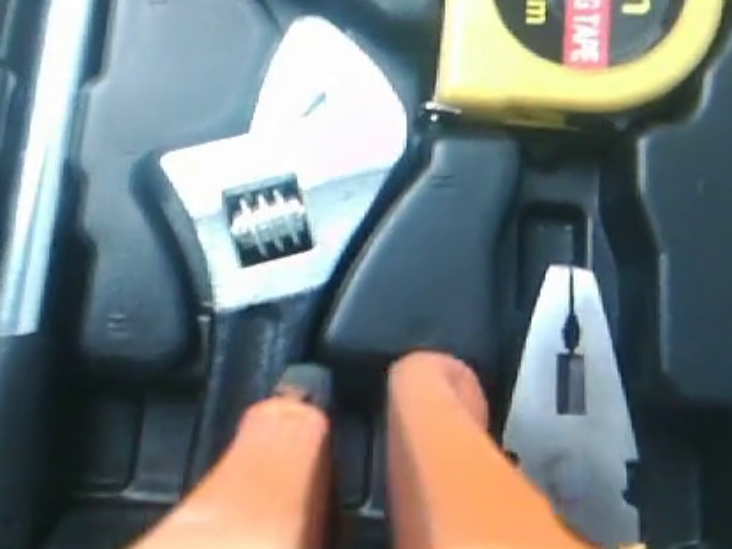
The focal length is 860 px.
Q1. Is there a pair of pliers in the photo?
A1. Yes, there is.

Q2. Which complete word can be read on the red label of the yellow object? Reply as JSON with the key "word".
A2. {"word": "TAPE"}

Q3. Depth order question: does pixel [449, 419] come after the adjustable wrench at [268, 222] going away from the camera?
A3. No.

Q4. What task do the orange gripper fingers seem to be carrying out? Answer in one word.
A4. Grasping

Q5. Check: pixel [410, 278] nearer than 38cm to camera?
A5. Yes.

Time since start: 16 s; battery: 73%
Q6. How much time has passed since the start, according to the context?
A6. 16 seconds have passed since the start.

